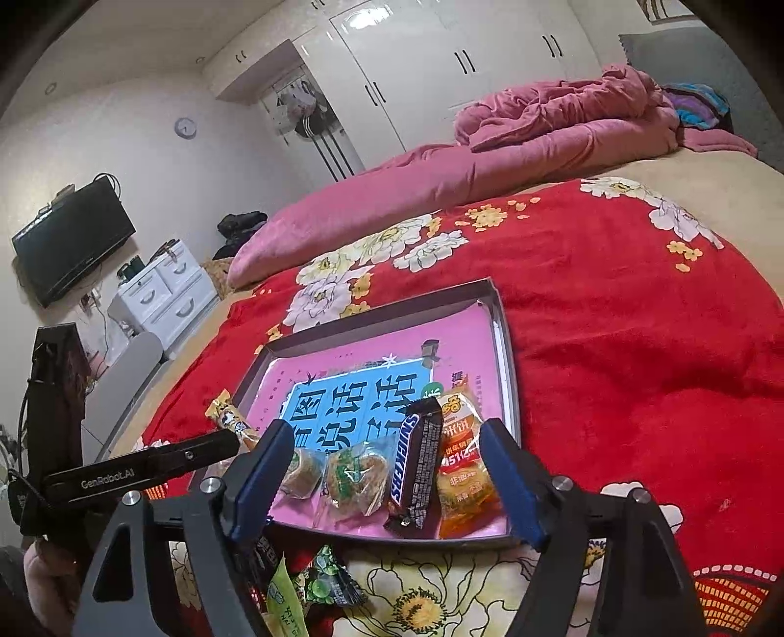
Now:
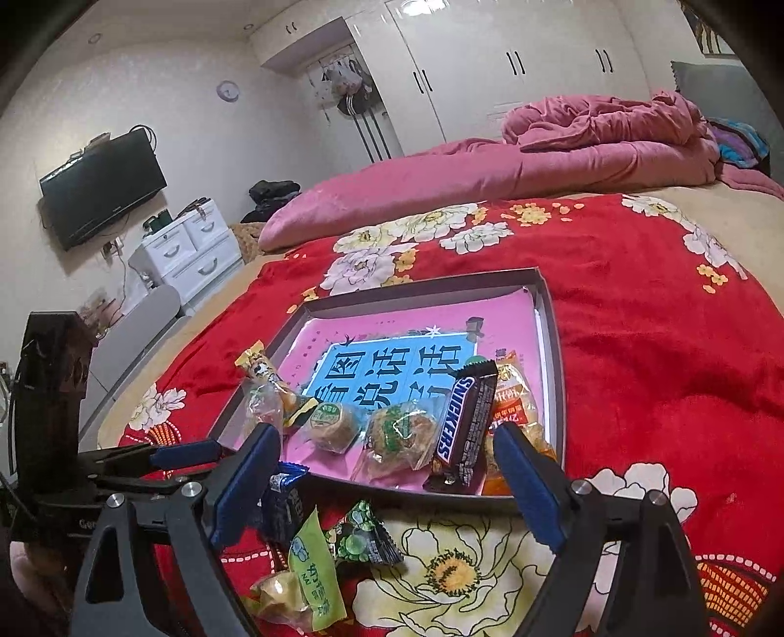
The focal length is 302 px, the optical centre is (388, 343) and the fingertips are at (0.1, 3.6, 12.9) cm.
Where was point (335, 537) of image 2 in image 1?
[304, 581]
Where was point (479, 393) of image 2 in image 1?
[423, 432]
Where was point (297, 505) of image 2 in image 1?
[269, 552]
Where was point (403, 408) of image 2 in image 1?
[354, 451]
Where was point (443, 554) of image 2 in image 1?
[408, 593]
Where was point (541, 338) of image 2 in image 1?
[501, 354]
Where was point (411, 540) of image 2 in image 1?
[376, 580]
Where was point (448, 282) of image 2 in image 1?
[402, 305]
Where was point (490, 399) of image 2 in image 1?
[437, 437]
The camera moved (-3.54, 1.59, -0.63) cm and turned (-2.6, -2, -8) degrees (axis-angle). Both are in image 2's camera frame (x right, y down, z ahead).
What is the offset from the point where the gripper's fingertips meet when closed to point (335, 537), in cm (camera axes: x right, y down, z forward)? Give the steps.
Same point in image 1: (304, 581)
Lens distortion: too large to triangulate
Estimated depth ~ 15.5 cm
Right of the camera ~ -3.3 cm
Down from the camera ~ 11.9 cm
From the fingertips = (right, down, depth) - fingertips = (-3.3, 11.9, 15.5) - (0.1, 3.6, 12.9) = (-3.4, 8.3, 2.6) cm
Between the fingers? no
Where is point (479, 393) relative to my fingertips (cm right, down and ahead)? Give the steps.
Same point in image 1: (423, 432)
Lens distortion: small
Corrected for the turn = (423, 432) rotated by (2.6, 2, 8) degrees = (421, 422)
Shift in x = 421 - 479 = -58 px
Pixels from centre = 421 - 388 = 33 px
Depth = (focal length * move right - pixels from centre * move ahead) / shift = (302 * (-3.54) - 33 * (-0.63)) / (-58) = (-1069.08 - (-20.79)) / (-58) = -1048.29 / (-58) = 18.1 cm
Right of the camera ~ 5.7 cm
Down from the camera ~ 3.1 cm
From the fingertips = (right, down, depth) - fingertips = (5.7, 3.1, 18.1) - (0.1, 3.6, 12.9) = (5.6, -0.5, 5.2) cm
Between the fingers? no
